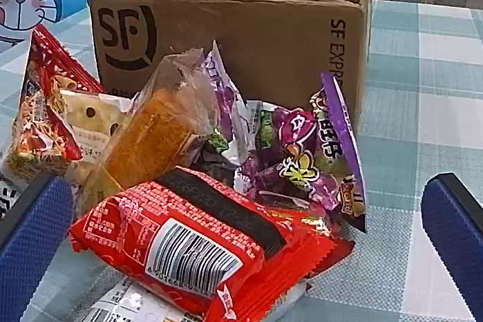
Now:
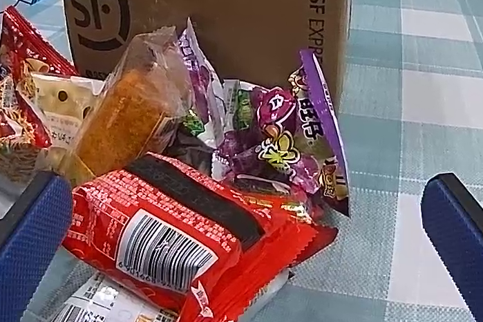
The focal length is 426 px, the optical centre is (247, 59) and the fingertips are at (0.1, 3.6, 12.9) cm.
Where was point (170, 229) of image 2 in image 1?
[199, 237]
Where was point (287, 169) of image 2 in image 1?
[306, 187]
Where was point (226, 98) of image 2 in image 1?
[250, 118]
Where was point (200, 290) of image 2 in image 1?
[225, 293]
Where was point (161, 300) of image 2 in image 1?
[186, 304]
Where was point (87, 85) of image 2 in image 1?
[114, 102]
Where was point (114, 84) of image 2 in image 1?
[144, 102]
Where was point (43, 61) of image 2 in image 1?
[71, 78]
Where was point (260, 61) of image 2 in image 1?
[282, 83]
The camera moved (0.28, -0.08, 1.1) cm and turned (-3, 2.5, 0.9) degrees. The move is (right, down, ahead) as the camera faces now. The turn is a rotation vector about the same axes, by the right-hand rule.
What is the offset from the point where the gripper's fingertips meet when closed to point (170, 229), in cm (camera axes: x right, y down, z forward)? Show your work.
Same point in image 1: (199, 237)
Lens distortion: large, but it has little effect on this depth
Corrected for the turn = (199, 237) rotated by (3, -2.5, -0.9) degrees = (184, 213)
Parallax in y = 213 − 229 = -16 px
Pixels from centre = 213 − 59 = 154 px
Depth = (focal length × move down − pixels from centre × move ahead) ÷ parallax = (426 × (-0.08) − 154 × 1.1) ÷ (-16) = (-34.08 − 169.4) ÷ (-16) = -203.48 ÷ (-16) = 12.7 cm
Right of the camera ≈ -2.4 cm
Down from the camera ≈ 5.4 cm
Offset = (right, down, depth) − fingertips = (-2.4, 5.4, 12.7) − (0.1, 3.6, 12.9) = (-2.5, 1.8, -0.2) cm
Between the fingers? maybe
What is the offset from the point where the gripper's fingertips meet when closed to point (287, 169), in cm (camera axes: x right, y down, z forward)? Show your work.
Same point in image 1: (306, 187)
Lens distortion: small
Corrected for the turn = (306, 187) rotated by (3, -2.5, -0.9) degrees = (288, 162)
Parallax in y = 162 − 169 = -7 px, too small to triangulate
Depth ≈ 22.1 cm
Right of the camera ≈ 2.1 cm
Down from the camera ≈ 5.9 cm
Offset = (right, down, depth) − fingertips = (2.1, 5.9, 22.1) − (0.1, 3.6, 12.9) = (2.0, 2.3, 9.2) cm
Between the fingers? no
